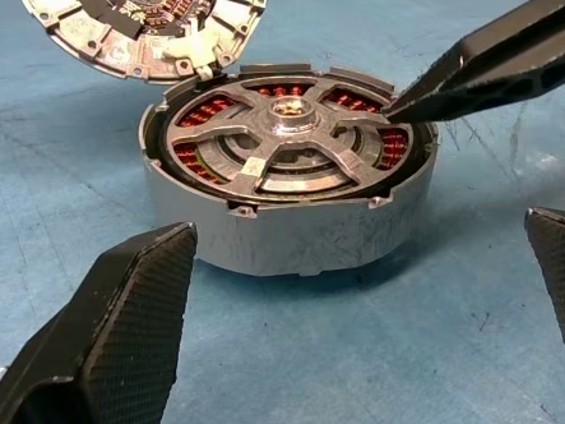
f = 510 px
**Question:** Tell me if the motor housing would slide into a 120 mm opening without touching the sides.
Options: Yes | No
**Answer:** Yes

